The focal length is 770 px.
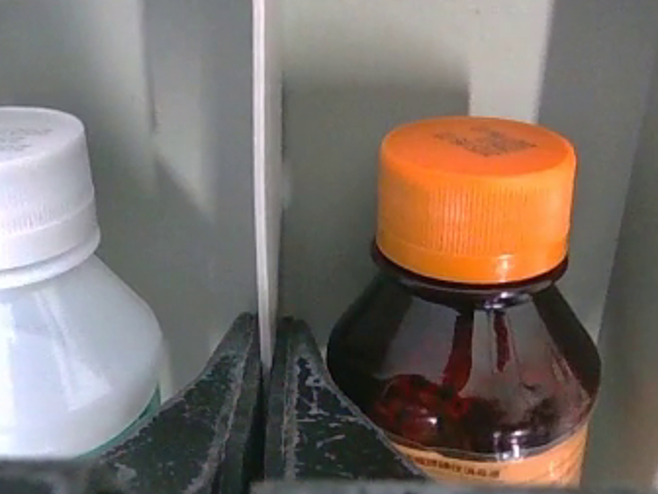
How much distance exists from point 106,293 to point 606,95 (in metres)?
0.093

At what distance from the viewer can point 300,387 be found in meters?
0.106

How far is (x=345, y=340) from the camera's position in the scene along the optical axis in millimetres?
123

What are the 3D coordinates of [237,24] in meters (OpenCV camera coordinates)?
(-0.016, -0.039, 0.133)

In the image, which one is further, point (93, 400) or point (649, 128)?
point (649, 128)

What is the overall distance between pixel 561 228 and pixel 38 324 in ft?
0.243

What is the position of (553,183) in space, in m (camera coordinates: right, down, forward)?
(0.030, -0.008, 0.103)

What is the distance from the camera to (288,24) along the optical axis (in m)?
0.133

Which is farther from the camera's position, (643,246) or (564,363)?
(643,246)

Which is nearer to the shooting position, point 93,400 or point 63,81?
point 93,400

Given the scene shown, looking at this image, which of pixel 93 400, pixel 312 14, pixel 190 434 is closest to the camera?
pixel 190 434

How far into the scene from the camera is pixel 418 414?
0.364 feet

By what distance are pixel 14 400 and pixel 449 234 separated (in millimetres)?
63

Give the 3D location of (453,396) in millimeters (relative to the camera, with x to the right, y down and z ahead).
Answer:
(18, 21, 110)

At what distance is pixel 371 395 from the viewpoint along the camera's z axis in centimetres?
11.6

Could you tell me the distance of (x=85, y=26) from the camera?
0.439ft

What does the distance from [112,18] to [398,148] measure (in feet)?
0.194

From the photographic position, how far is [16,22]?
0.133m

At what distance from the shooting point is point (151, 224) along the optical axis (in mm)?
149

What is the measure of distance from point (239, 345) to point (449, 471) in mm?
37

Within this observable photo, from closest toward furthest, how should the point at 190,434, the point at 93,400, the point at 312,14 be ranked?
the point at 190,434
the point at 93,400
the point at 312,14

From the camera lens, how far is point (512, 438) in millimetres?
109
